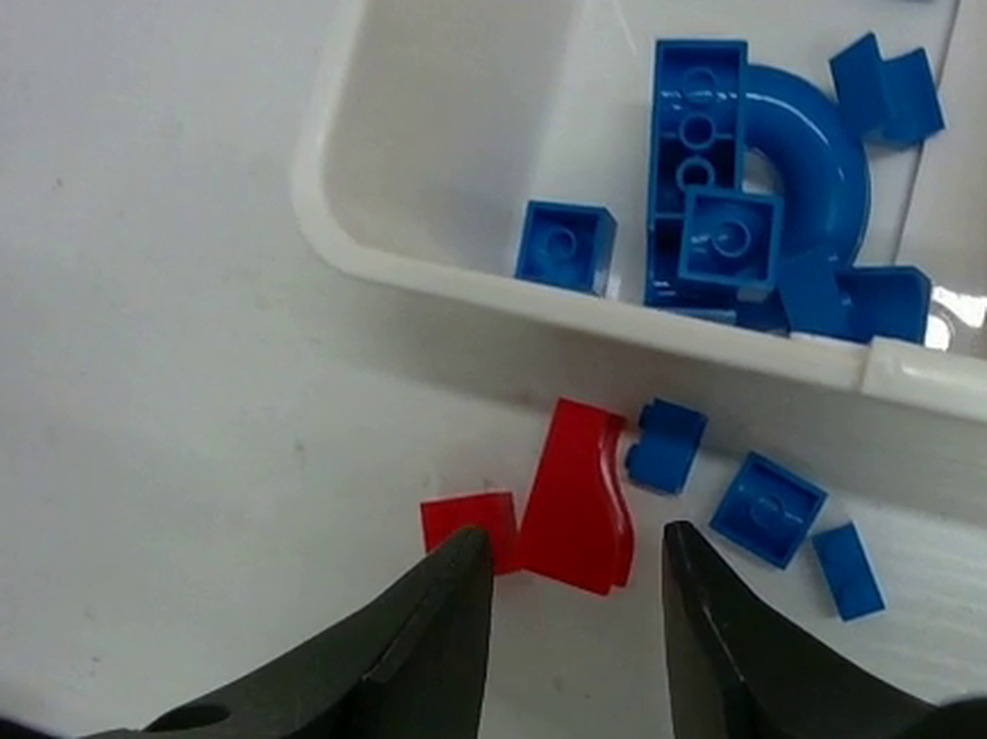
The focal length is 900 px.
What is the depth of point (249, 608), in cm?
19.1
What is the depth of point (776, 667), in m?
0.085
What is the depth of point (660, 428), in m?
0.165
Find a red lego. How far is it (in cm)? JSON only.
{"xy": [574, 540], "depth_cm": 16.0}
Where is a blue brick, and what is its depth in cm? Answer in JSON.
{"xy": [767, 512], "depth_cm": 15.9}
